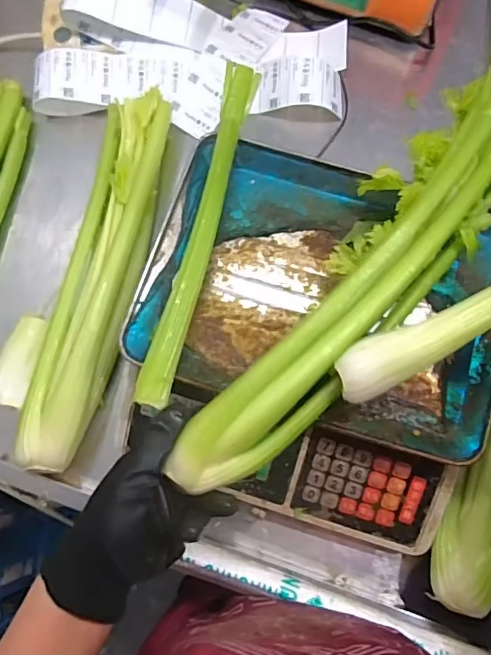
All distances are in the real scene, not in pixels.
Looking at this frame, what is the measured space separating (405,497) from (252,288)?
0.785 feet

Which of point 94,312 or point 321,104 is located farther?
point 321,104

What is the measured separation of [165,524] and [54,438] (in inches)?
7.08

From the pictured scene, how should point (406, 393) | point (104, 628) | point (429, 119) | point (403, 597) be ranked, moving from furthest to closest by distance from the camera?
point (429, 119) → point (403, 597) → point (406, 393) → point (104, 628)

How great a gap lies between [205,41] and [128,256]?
0.29 metres

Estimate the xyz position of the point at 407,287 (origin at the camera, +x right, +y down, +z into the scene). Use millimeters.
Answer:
(134, -32, 401)

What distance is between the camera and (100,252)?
556 millimetres

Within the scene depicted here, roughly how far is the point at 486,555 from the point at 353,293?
263mm

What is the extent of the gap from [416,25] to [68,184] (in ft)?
1.52

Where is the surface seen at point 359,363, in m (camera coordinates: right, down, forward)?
(0.084, 0.026, 0.358)

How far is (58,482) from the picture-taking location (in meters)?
0.53

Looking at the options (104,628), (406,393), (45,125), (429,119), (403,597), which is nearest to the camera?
(104,628)

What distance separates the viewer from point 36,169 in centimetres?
62.9

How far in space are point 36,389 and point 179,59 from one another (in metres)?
0.42

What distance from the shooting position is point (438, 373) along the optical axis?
0.43 meters

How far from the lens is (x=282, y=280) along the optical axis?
18.34 inches

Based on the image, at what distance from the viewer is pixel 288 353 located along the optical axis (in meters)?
0.38

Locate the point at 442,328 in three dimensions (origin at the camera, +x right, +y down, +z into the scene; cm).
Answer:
(14.3, 0.1, 35.2)

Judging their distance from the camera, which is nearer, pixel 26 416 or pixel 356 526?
pixel 356 526

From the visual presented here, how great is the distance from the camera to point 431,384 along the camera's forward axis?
0.43m

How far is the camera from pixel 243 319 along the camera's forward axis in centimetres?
45.9

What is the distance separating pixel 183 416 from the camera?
0.38 m

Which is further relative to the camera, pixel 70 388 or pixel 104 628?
pixel 70 388
